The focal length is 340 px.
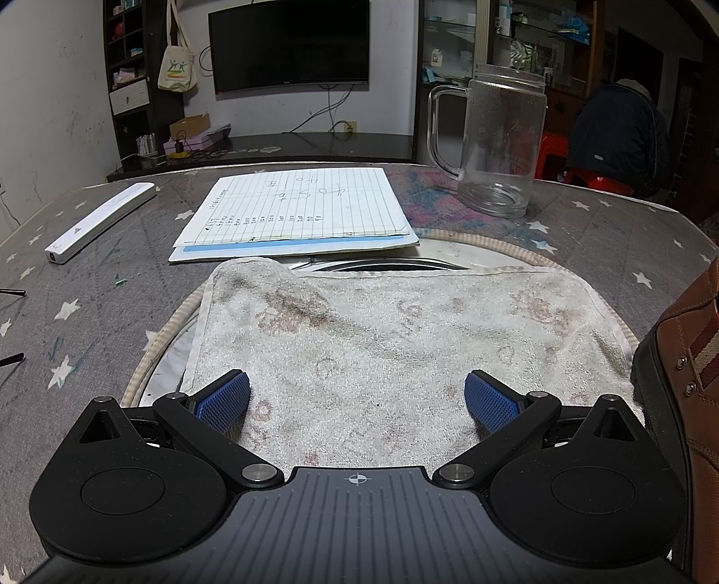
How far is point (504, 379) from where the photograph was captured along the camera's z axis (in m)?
0.155

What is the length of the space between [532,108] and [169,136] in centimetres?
237.7

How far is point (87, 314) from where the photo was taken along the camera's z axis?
0.598 feet

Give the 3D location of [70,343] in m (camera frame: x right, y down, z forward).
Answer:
(-0.190, 0.033, 0.160)

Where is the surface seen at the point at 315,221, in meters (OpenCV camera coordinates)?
(-0.035, -0.060, 0.269)

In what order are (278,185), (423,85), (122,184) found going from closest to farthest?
(278,185) → (122,184) → (423,85)

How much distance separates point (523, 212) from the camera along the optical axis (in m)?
0.299

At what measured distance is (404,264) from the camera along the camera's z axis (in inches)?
9.22

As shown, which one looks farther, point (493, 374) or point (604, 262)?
point (604, 262)

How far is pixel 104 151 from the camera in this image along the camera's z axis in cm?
163.6

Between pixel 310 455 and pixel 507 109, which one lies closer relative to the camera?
pixel 310 455

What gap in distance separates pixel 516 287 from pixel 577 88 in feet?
8.568

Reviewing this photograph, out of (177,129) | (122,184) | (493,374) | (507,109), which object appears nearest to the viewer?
(493,374)

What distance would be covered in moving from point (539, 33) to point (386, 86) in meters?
1.239

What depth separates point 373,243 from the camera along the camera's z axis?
0.796 ft

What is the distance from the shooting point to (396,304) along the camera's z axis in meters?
0.200

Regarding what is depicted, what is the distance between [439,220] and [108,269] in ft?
0.951

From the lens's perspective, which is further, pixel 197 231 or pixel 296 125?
pixel 296 125

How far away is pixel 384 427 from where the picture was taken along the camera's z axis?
0.137 meters

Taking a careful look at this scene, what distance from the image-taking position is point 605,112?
1.096 meters

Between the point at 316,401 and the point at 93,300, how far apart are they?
19.0cm

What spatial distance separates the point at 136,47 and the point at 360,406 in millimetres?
2504

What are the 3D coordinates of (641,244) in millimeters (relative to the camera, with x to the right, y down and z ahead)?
(333, -58, 283)
